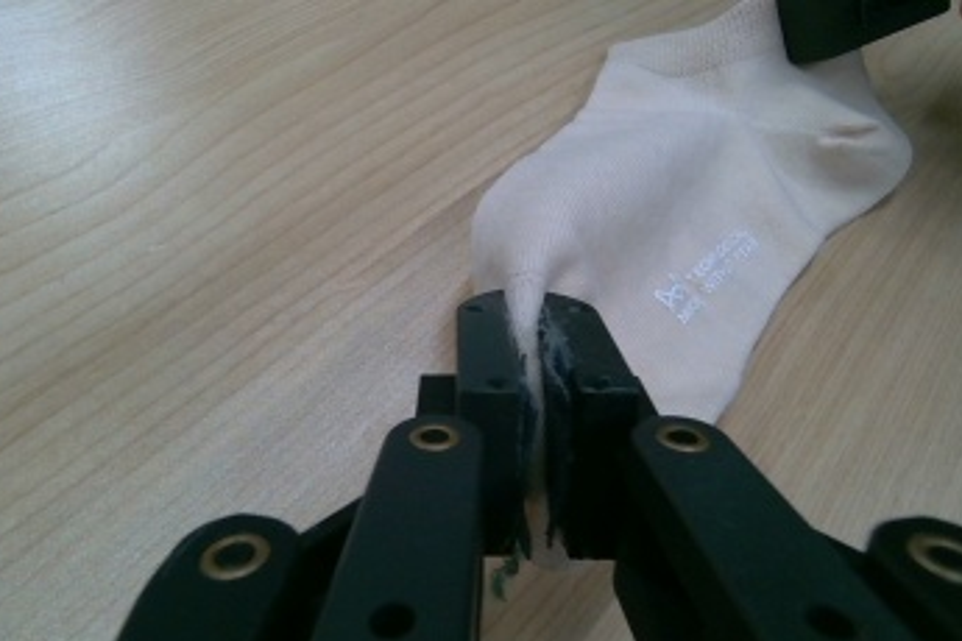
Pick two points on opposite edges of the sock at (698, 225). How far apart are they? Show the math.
Physical size ≈ 7.3 cm
Endpoints: (569, 126), (784, 291)
Size in pixels = sqrt((784 - 569)^2 + (291 - 126)^2) = 271 px
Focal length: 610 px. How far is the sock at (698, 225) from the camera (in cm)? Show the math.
Depth = focal length * physical size / size in pixels = 610 * 7.3 / 271 = 16.4 cm
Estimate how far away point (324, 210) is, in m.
0.151
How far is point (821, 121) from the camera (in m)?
0.180
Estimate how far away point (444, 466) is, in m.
0.068
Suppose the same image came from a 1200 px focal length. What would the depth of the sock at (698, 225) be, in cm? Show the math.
Depth = focal length * physical size / size in pixels = 1200 * 7.3 / 271 = 32.3 cm
